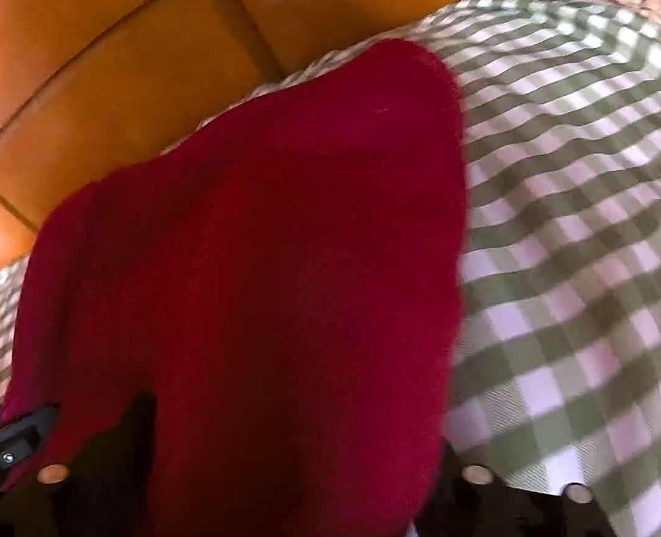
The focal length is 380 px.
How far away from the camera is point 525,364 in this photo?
0.400ft

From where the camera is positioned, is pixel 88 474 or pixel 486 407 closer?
pixel 88 474

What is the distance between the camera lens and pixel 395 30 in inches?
13.40

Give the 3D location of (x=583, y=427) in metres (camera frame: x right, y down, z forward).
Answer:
(0.087, 0.049, 0.098)

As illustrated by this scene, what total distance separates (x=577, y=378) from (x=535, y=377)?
0.64 inches

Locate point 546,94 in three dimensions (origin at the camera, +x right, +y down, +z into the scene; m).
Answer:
(0.154, -0.121, 0.213)

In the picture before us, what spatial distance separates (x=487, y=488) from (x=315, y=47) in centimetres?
43.4

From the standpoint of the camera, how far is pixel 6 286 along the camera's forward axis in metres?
0.364

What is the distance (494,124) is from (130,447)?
24.6 cm

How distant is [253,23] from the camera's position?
1.125 feet

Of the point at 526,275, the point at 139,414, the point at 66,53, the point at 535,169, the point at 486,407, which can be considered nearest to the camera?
the point at 139,414

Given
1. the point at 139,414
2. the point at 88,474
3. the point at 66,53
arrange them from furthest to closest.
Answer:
the point at 66,53
the point at 139,414
the point at 88,474

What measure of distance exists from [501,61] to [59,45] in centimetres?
42.1

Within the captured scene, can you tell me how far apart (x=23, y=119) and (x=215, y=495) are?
45.9 centimetres

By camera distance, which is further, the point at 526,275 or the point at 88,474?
the point at 526,275

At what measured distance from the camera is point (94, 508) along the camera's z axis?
0.200ft

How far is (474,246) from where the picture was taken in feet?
0.544

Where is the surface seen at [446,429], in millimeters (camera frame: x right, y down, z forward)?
(41, 53, 118)

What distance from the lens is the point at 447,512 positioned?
7.6cm

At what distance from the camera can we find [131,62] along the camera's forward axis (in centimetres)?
32.5

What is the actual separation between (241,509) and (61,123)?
0.448m

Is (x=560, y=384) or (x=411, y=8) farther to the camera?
(x=411, y=8)

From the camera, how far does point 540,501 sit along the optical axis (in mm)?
71
